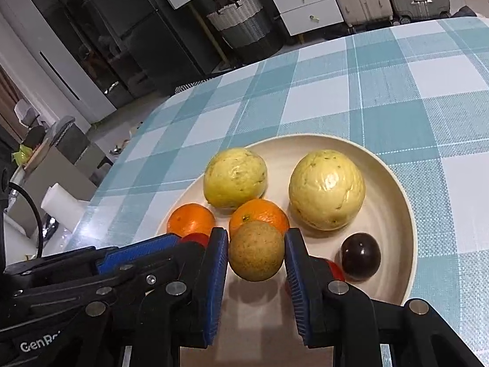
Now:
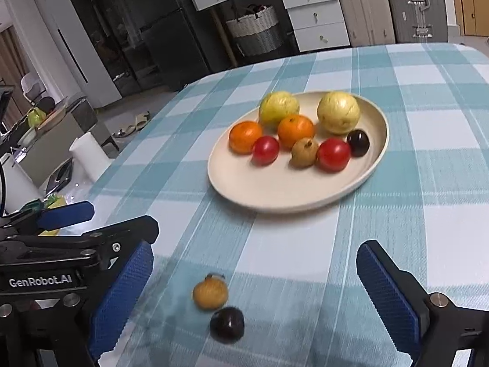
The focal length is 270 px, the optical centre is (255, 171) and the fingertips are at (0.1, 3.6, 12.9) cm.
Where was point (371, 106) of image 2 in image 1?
[377, 167]
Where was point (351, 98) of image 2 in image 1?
[347, 165]
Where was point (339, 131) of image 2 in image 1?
[328, 229]
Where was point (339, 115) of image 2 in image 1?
[326, 210]
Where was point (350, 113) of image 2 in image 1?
[346, 202]
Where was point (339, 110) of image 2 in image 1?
[325, 202]
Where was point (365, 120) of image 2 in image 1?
[373, 193]
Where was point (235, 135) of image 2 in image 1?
[174, 230]
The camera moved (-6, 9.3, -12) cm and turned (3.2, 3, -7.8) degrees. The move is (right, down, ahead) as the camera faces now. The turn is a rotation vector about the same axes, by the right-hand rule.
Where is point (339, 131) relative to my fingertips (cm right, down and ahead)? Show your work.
Same point in image 1: (328, 229)
Lens distortion: small
Without the rotation = (328, 229) rotated by (-3.2, -3, 7.8) degrees = (304, 253)
Disparity in y = 253 − 131 = 122 px
Pixels from centre = 253 − 171 = 82 px
Depth = (focal length × move down − pixels from centre × move ahead) / disparity = (270 × 9.3 − 82 × (-12)) / 122 = (2511 − (-984)) / 122 = 3495 / 122 = 28.6 cm
Right of the camera ≈ 9.3 cm
Down from the camera ≈ -4.4 cm
Offset = (right, down, depth) − fingertips = (9.3, -4.4, 28.6) − (0.1, 3.6, 12.9) = (9.2, -8.0, 15.7) cm
Between the fingers? no
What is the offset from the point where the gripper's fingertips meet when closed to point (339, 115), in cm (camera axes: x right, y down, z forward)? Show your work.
Same point in image 1: (326, 210)
Lens distortion: small
Without the rotation = (326, 210) rotated by (-3.2, -3, 7.8) degrees = (305, 233)
Disparity in y = 233 − 115 = 118 px
Pixels from centre = 233 − 171 = 62 px
Depth = (focal length × move down − pixels from centre × move ahead) / disparity = (270 × 9.3 − 62 × (-12)) / 118 = (2511 − (-744)) / 118 = 3255 / 118 = 27.6 cm
Right of the camera ≈ 9.1 cm
Down from the camera ≈ -6.0 cm
Offset = (right, down, depth) − fingertips = (9.1, -6.0, 27.6) − (0.1, 3.6, 12.9) = (9.0, -9.6, 14.7) cm
Between the fingers? no
